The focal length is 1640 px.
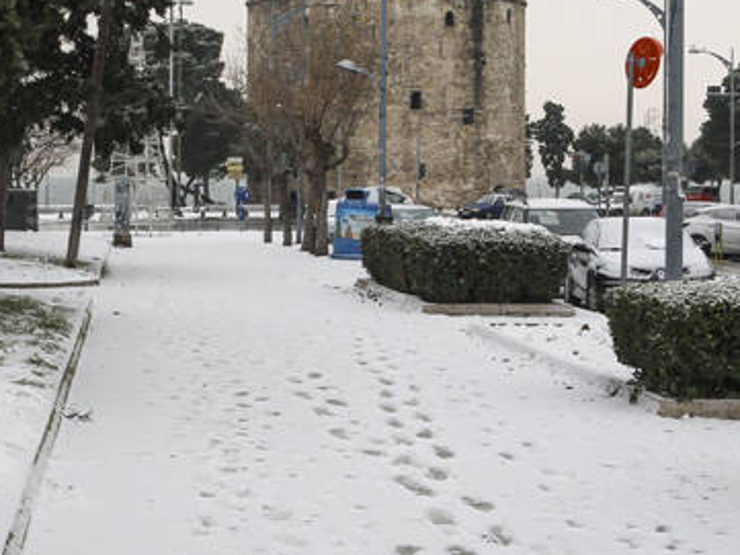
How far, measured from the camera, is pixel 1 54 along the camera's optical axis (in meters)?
16.3

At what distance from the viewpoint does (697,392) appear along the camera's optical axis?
12185mm

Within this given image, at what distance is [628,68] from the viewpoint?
17.8 metres

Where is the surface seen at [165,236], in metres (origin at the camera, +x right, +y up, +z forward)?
(-6.68, 1.33, 53.17)

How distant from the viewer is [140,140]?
112 feet

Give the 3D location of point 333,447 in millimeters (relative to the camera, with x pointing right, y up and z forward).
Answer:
(-231, -1051, 10200)

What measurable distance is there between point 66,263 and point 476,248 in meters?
11.8

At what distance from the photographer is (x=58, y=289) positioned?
2536 cm

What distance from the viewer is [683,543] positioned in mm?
7765

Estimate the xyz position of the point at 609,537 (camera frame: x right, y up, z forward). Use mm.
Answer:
(1120, -1219, 7845)

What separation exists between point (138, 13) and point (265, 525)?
25.9m

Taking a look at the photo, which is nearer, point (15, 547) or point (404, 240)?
point (15, 547)

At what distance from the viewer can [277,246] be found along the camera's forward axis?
46058mm

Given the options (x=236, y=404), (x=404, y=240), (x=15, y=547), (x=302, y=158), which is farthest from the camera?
(x=302, y=158)

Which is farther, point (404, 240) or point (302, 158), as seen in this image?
point (302, 158)

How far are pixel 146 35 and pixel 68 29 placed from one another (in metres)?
3.75

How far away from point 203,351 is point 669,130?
509 cm

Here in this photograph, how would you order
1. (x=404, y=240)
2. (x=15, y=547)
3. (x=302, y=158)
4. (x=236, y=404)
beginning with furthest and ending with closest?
(x=302, y=158), (x=404, y=240), (x=236, y=404), (x=15, y=547)

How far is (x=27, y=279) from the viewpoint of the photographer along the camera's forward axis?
2579 centimetres

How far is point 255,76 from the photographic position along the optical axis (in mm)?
48300

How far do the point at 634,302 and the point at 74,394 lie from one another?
435 cm

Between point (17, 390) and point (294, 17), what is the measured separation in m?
54.6
